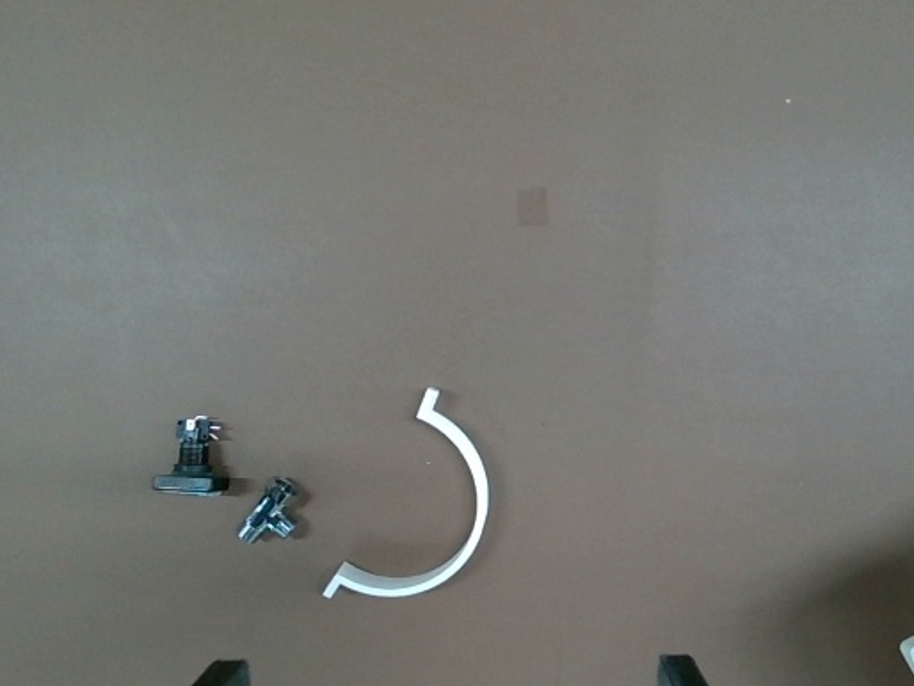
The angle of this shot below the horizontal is 84 deg.
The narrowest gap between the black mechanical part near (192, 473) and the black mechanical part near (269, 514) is 2.7 cm.
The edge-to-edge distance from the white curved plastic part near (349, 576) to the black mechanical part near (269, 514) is 4.8 cm.
